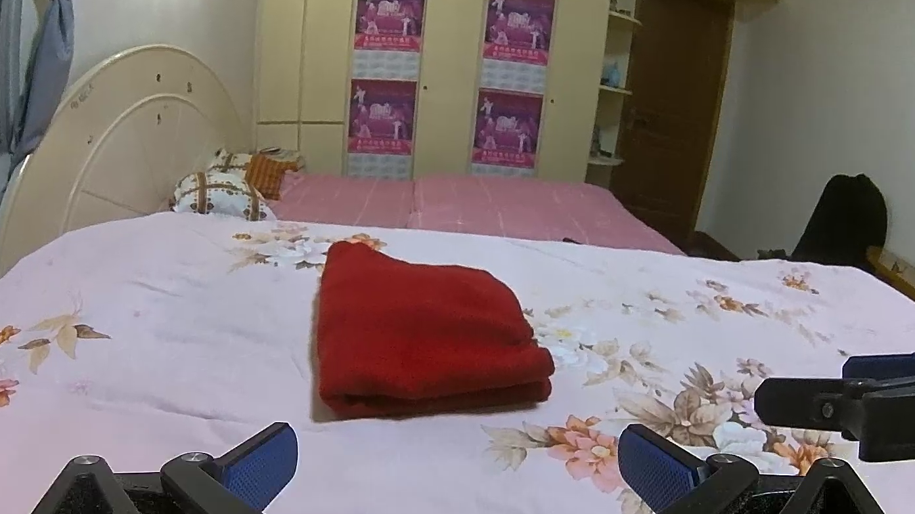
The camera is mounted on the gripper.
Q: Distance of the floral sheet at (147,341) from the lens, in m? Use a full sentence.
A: The estimated depth of the floral sheet at (147,341) from the camera is 0.406 meters.
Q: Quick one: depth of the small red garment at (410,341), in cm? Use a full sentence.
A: The camera sees the small red garment at (410,341) at a depth of 40.5 centimeters.
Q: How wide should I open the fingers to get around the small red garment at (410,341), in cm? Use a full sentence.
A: Side to side, the width of the small red garment at (410,341) is about 19.9 centimeters.
